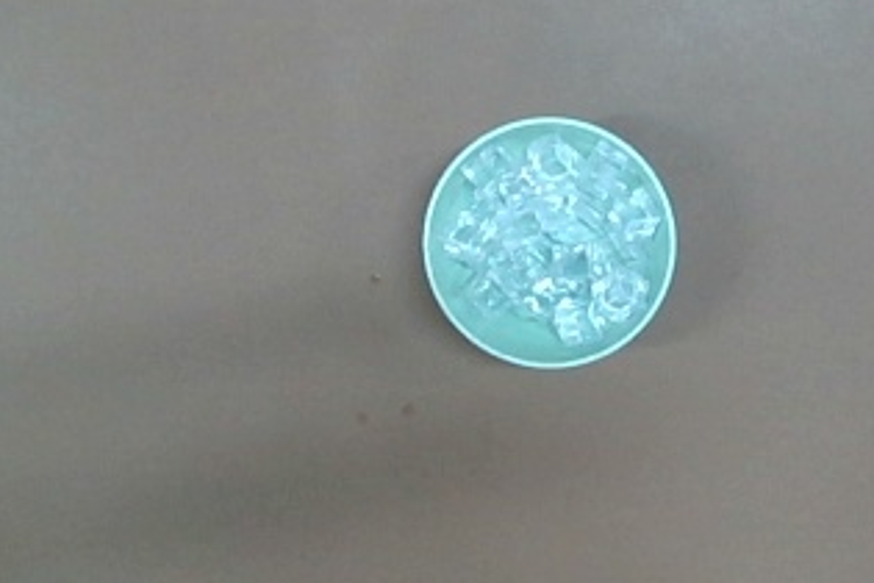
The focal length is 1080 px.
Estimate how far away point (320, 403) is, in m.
0.639
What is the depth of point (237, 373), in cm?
63.7
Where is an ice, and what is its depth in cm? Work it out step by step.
Position in the image: (550, 242)
Endpoints: (461, 205), (644, 262)
Span in pixels = √((644 - 461)² + (262 - 205)²) = 192 px
Actual span ≈ 10.5 cm
Distance = focal length × actual span / span in pixels = 1080 × 10.5 / 192 = 59.1 cm
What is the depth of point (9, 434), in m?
0.646
